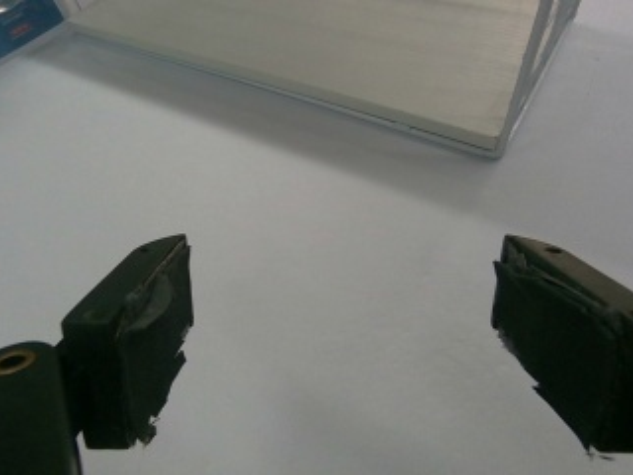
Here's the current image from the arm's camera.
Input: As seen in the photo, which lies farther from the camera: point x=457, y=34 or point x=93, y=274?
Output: Farther: point x=457, y=34
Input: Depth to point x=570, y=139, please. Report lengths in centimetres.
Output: Estimated at 24.6 centimeters.
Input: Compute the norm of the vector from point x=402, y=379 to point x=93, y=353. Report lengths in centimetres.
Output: 14.2 centimeters
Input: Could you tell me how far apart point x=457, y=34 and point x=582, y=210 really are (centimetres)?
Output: 15.7 centimeters or so.
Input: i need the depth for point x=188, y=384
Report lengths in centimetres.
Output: It's 19.0 centimeters away.
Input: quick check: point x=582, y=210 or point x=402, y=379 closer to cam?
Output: The nearer one is point x=402, y=379.
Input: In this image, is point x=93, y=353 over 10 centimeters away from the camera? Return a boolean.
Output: false
